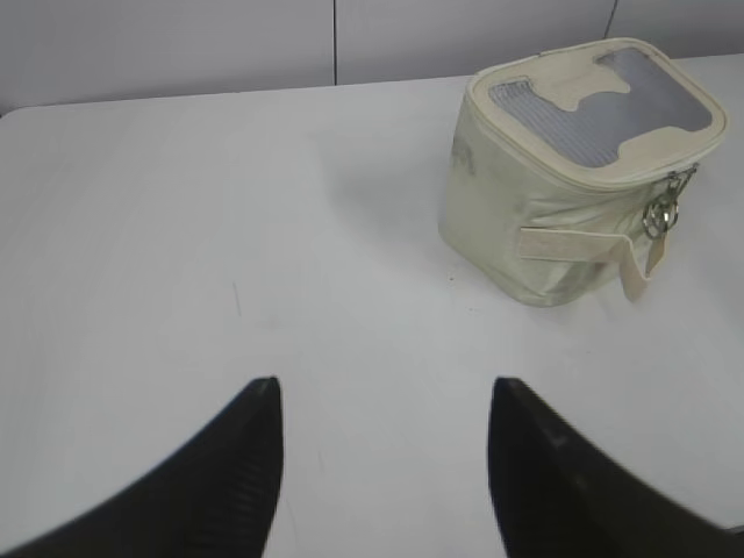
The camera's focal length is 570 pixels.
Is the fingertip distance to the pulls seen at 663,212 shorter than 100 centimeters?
Yes
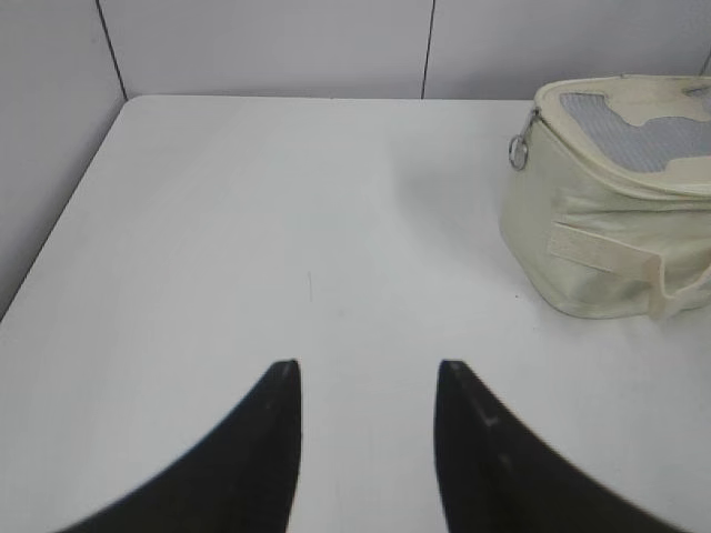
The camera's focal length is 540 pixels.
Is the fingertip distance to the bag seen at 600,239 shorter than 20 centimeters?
No
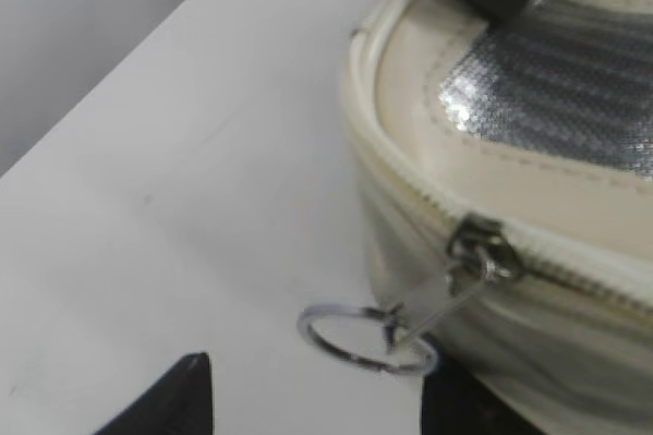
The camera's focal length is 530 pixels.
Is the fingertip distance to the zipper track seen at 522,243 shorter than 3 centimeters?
No
